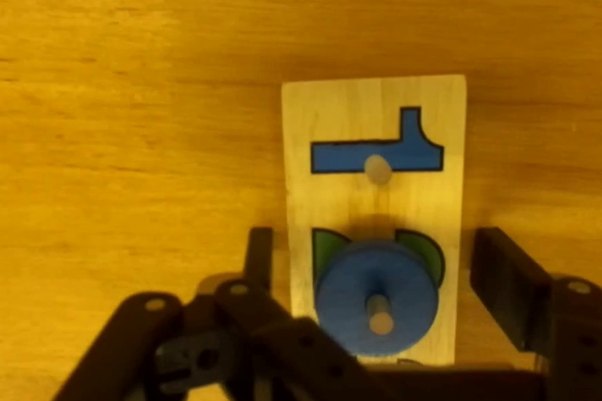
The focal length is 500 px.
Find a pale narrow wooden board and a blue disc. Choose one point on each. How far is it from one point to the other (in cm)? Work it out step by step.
Pale narrow wooden board: at (334, 111), depth ~ 15.9 cm
Blue disc: at (374, 269), depth ~ 15.4 cm
Offset in the image plane ~ 5.1 cm
Depth offset = 15.9 - 15.4 = 0.5 cm
Total distance = sqrt(offset in the image plane**2 + depth offset**2) = sqrt(5.1**2 + 0.5**2) = 5.1 cm
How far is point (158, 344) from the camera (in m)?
0.10
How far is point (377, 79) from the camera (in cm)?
15.6
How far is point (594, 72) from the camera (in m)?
0.15
